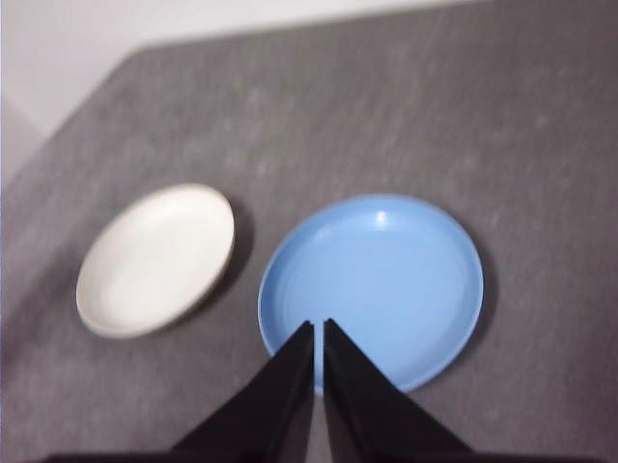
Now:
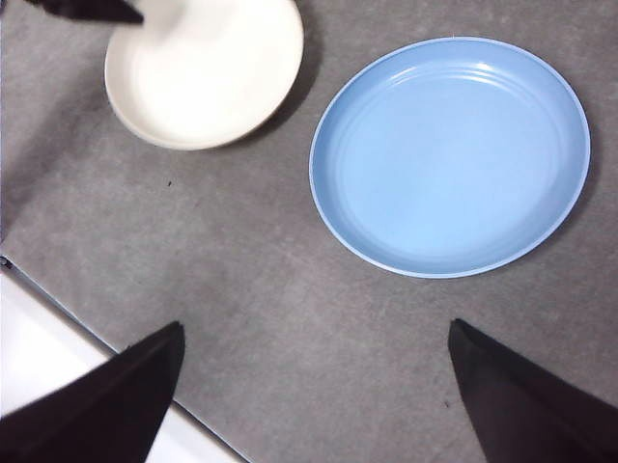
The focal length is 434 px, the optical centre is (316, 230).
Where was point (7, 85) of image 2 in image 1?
out of view
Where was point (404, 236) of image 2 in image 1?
hidden
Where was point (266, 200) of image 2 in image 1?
[224, 353]
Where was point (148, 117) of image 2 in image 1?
[110, 296]
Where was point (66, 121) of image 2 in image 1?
[31, 312]
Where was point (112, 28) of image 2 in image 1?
[79, 226]
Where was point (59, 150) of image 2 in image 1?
[23, 341]
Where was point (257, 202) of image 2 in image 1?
[215, 357]
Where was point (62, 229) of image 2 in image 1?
[22, 418]
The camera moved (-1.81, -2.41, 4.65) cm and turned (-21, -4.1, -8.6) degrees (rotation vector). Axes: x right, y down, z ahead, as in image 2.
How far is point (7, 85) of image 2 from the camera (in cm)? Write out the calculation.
Match in image 1: out of view, so can't triangulate
Depth ≈ 56.7 cm
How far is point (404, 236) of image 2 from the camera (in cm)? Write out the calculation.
Match in image 1: hidden, so can't triangulate
Depth ≈ 33.0 cm
